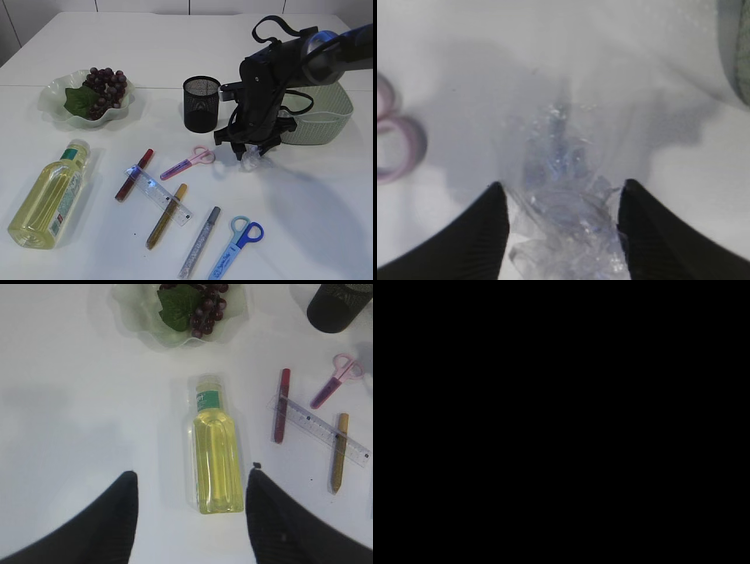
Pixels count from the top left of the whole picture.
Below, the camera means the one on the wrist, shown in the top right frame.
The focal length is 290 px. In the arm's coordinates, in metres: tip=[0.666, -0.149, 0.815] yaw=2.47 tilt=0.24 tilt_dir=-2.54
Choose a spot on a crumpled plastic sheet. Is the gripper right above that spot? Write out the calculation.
Crumpled plastic sheet: at (563, 216)
Going straight down, the gripper lands at: (559, 176)
Gap right in the picture: about 0.002 m
Gap up in the picture: about -0.015 m
Picture right, in the arm's axes = (cos(yaw), sin(yaw)) = (cos(2.47), sin(2.47)) = (-0.783, 0.622)
Picture up, in the arm's axes = (-sin(yaw), cos(yaw)) = (-0.622, -0.783)
Move = gap right * picture right + gap up * picture up = 0.002 * (-0.783, 0.622) + (-0.015) * (-0.622, -0.783) = (0.008, 0.013) m
Target = tip + move = (0.666, -0.149) + (0.008, 0.013) = (0.674, -0.136) m
Distance to move = sqrt(0.008^2 + 0.013^2) = 0.015 m
Lined up (within 0.02 m)? 0.015 < 0.02, so yes
